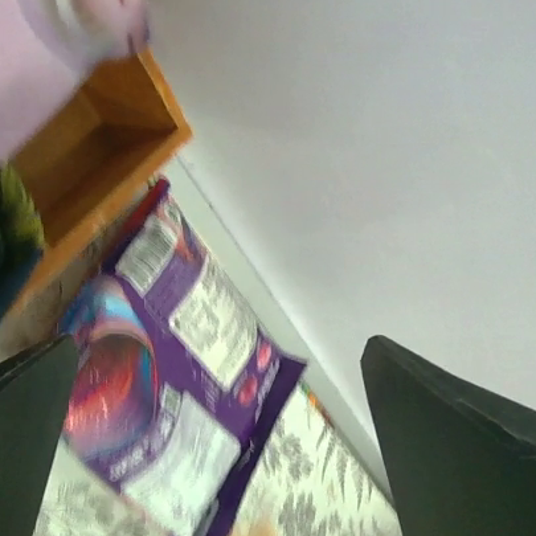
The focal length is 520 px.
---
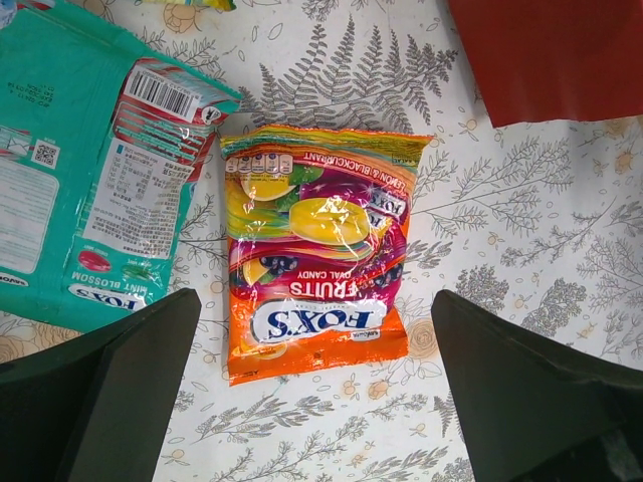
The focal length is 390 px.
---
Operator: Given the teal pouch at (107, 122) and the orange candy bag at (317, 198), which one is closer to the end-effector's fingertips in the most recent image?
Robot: The orange candy bag
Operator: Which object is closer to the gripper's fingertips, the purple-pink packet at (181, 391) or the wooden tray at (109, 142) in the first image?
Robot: The purple-pink packet
